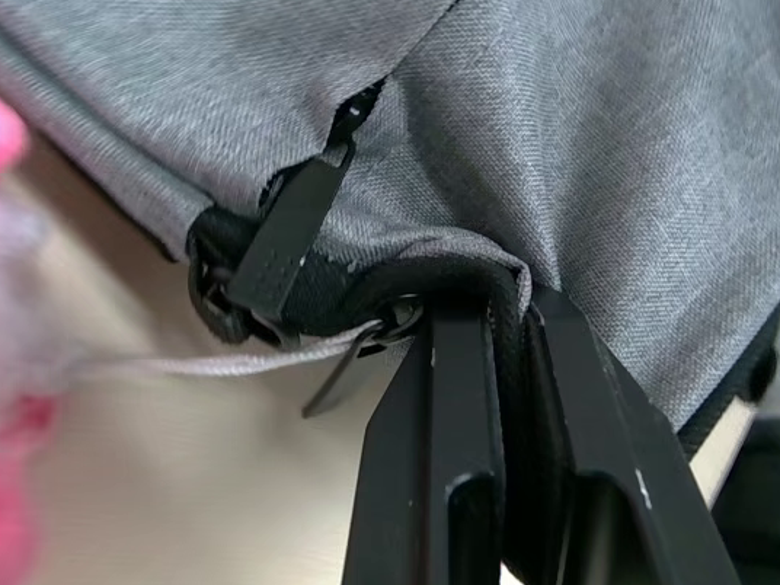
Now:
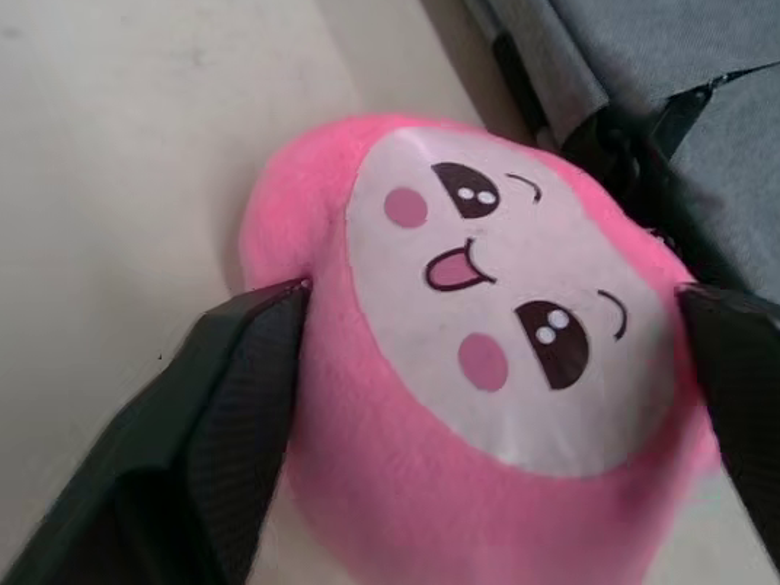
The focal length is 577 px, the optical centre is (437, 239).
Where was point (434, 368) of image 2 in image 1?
out of view
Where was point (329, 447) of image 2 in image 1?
out of view
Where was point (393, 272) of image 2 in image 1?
out of view
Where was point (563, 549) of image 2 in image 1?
out of view
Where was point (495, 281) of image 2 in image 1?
out of view
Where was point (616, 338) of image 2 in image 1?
out of view
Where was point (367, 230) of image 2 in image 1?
out of view
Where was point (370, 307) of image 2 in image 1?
out of view
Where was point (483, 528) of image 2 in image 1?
out of view
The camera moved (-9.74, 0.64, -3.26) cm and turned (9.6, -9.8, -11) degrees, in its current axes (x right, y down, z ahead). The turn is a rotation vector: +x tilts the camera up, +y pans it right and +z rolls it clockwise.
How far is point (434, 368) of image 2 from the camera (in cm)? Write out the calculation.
Same point in image 1: out of view, so can't triangulate
Depth by eye: about 8.5 cm
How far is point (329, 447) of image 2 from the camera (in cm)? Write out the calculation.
Same point in image 1: out of view, so can't triangulate
Depth by eye: about 8.6 cm
